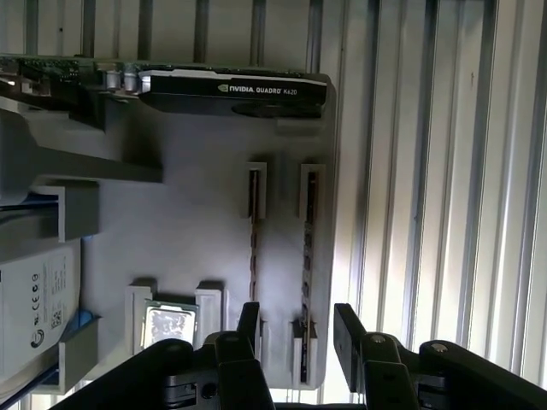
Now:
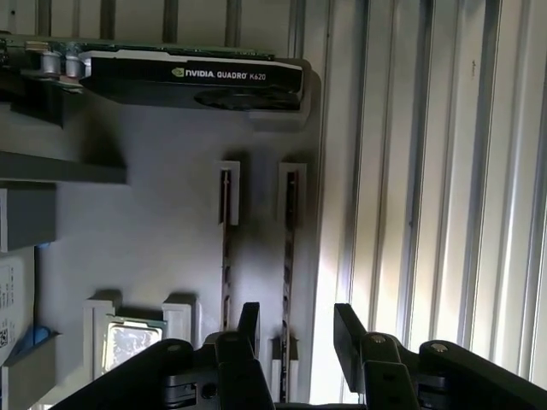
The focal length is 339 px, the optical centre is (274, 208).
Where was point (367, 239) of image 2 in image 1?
[377, 232]
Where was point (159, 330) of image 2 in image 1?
[192, 313]
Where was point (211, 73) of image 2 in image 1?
[251, 89]
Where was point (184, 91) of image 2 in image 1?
[225, 103]
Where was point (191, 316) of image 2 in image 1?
[220, 301]
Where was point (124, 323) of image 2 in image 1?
[161, 306]
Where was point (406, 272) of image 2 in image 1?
[411, 262]
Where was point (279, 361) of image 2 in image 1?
[300, 339]
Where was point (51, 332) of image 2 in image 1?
[94, 316]
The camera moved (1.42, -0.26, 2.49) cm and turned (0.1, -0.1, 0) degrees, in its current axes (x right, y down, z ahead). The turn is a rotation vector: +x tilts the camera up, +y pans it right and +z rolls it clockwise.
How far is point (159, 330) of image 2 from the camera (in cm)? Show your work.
In image 1: (192, 313)
Lens distortion: small
Corrected for the turn = (192, 313) rotated by (-0.1, 0.1, 0) degrees = (193, 314)
Shift in x = 193 − 159 = 34 px
Pixels from centre = 193 − 274 = -81 px
Depth = (focal length × move right − pixels from centre × move ahead) ÷ shift = (339 × 1.42 − (-81) × 2.49) ÷ 34 = (481.38 − (-201.69)) ÷ 34 = 683.07 ÷ 34 = 20.1 cm
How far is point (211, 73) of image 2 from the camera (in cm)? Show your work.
In image 1: (251, 89)
Lens distortion: small
Corrected for the turn = (251, 89) rotated by (-0.1, 0.1, 0) degrees = (252, 90)
Shift in x = 252 − 211 = 41 px
Pixels from centre = 252 − 274 = -22 px
Depth = (focal length × move right − pixels from centre × move ahead) ÷ shift = (339 × 1.42 − (-22) × 2.49) ÷ 41 = (481.38 − (-54.78)) ÷ 41 = 536.16 ÷ 41 = 13.1 cm
